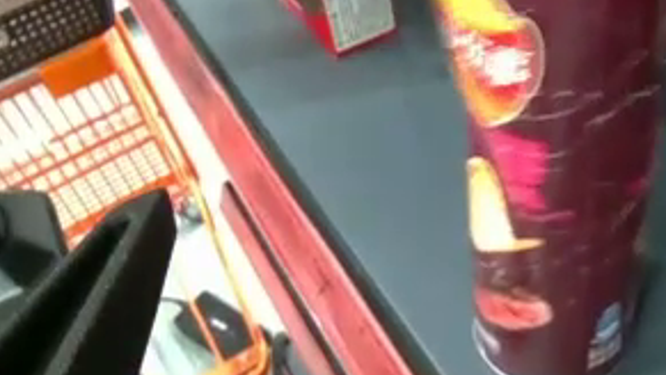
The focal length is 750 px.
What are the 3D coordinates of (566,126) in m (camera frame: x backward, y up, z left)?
(-0.198, 0.016, -0.063)

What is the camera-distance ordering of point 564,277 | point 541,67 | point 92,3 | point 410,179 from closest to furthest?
point 541,67, point 564,277, point 410,179, point 92,3

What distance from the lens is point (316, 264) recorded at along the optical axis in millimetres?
400

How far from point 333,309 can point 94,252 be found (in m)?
0.29

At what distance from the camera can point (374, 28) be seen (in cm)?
49.4

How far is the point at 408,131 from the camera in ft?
1.44

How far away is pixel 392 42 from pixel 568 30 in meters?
0.34

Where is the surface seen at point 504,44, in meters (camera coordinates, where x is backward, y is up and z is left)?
(-0.189, 0.036, -0.044)

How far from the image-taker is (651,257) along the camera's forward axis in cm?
33.5

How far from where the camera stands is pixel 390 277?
35.9cm

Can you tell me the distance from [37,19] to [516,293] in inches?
26.92

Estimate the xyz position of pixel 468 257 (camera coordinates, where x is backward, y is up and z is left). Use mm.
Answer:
(-359, -34, -66)

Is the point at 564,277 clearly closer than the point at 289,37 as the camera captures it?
Yes

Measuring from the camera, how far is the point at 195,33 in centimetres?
58.8

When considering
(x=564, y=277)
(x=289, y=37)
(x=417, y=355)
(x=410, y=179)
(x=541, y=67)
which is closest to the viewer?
(x=541, y=67)

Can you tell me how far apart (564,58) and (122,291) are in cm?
12.8

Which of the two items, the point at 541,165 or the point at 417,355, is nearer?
the point at 541,165

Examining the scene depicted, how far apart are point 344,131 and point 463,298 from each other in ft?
0.49

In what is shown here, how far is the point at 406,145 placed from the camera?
0.43 meters

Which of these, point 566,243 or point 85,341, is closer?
point 85,341

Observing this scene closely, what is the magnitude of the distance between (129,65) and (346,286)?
2.025ft

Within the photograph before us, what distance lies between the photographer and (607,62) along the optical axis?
18.5cm

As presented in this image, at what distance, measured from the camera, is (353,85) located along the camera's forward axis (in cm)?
48.3
